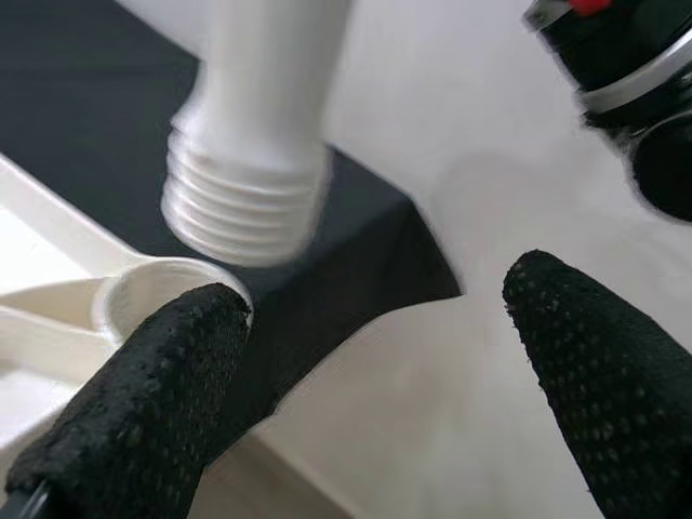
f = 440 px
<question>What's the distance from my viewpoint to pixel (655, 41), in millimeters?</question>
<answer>194mm</answer>
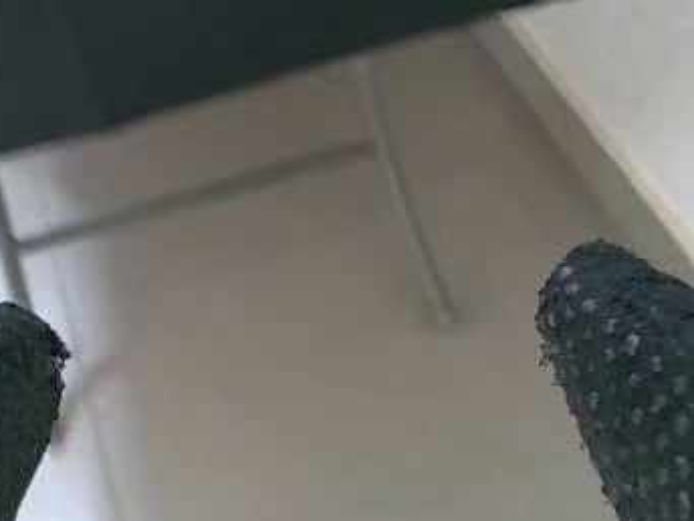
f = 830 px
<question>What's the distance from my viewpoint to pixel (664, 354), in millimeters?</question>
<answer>78mm</answer>
